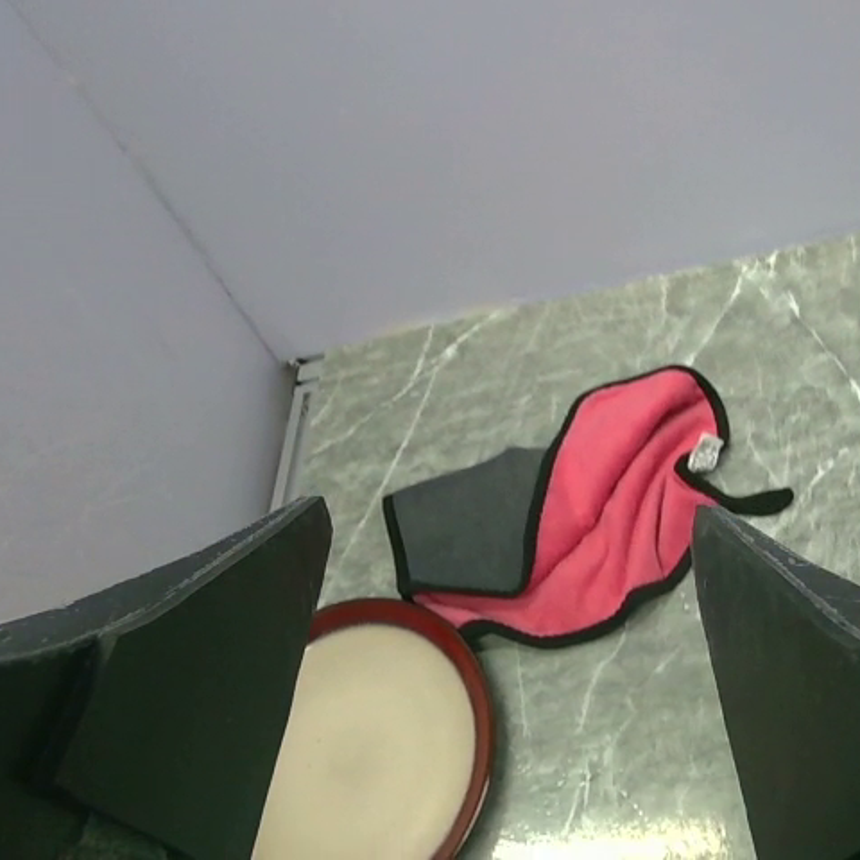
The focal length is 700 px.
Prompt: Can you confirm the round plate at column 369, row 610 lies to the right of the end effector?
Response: no

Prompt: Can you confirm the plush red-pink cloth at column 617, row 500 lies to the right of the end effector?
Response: yes

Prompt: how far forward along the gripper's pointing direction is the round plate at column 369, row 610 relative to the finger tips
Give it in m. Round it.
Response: approx. 0.14 m

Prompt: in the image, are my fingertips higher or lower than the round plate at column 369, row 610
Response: higher

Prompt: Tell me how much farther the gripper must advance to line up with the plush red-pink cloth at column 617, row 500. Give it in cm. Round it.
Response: approx. 21 cm

